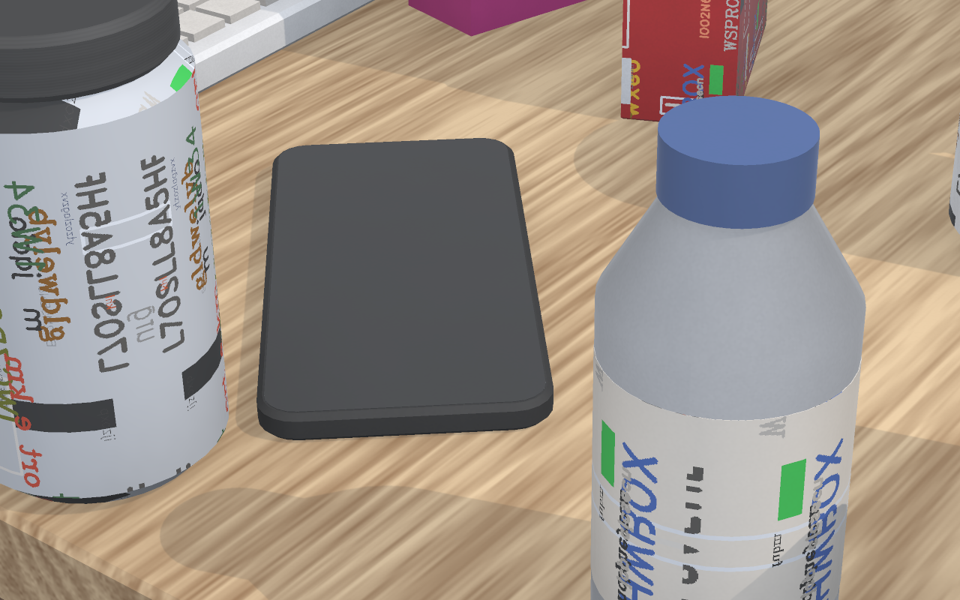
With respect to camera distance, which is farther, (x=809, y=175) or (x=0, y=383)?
(x=0, y=383)

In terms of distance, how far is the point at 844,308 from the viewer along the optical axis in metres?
0.373

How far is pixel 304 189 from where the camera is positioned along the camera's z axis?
1.934ft

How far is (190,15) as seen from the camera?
68.6 cm

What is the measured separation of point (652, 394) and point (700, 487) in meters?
0.021

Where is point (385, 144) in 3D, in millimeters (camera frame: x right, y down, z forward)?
(-30, -48, 615)

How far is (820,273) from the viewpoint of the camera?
1.212ft

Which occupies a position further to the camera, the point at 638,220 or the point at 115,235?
the point at 638,220

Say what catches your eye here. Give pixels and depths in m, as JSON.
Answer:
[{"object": "bottle", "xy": [725, 370], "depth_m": 0.364}]

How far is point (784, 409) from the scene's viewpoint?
0.370m

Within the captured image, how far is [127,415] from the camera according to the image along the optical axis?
1.484 ft

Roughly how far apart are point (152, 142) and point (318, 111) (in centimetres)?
23.2

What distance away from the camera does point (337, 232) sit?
1.857 ft

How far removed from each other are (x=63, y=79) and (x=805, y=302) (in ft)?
0.526

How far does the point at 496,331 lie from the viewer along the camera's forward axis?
517 millimetres

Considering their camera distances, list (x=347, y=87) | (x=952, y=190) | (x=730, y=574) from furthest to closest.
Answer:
(x=347, y=87) → (x=952, y=190) → (x=730, y=574)

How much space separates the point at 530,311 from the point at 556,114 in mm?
142

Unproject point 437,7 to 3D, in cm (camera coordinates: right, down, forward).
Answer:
(-1.5, -10.6, 72.1)
